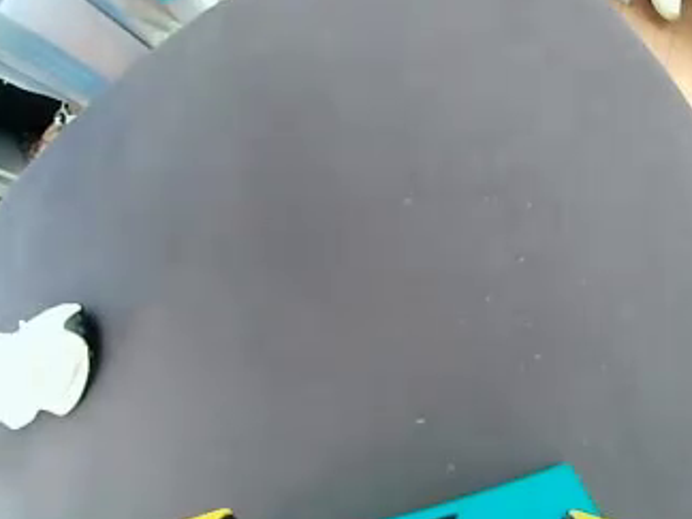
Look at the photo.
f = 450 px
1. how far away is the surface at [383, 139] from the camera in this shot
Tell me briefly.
The z-distance from the camera to the surface at [383, 139] is 38.8 cm.
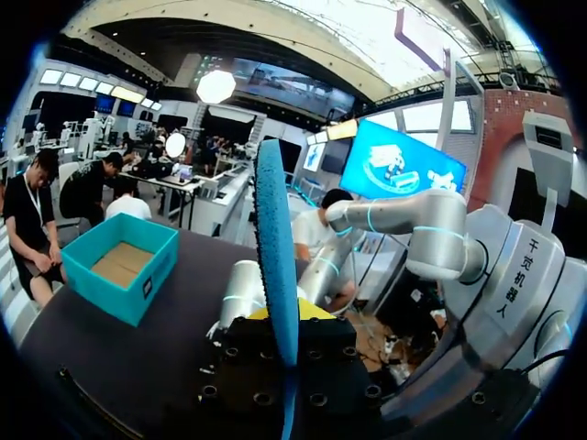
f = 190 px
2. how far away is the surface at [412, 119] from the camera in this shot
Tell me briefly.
The z-distance from the camera to the surface at [412, 119] is 265.4 cm.
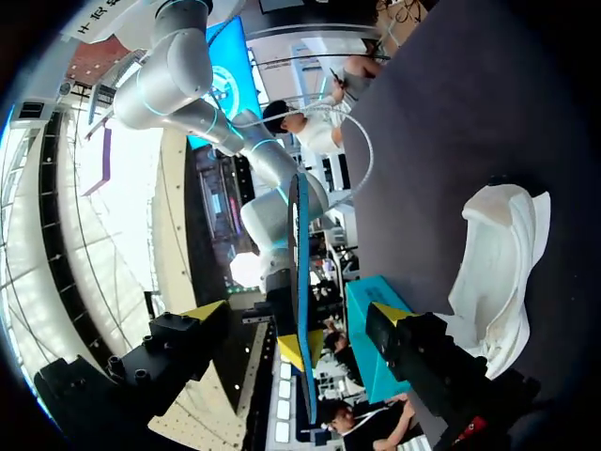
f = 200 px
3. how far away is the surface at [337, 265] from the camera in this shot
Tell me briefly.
The z-distance from the camera to the surface at [337, 265] is 206.2 cm.
